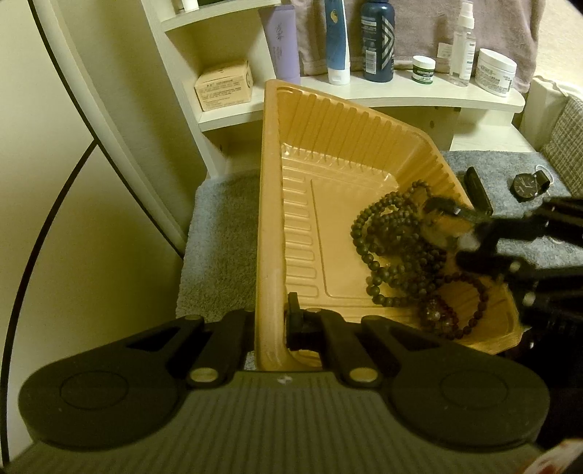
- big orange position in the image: can't see any big orange
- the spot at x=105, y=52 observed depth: 25.7 cm
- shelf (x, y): x=418, y=94
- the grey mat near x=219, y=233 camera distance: 30.7 cm
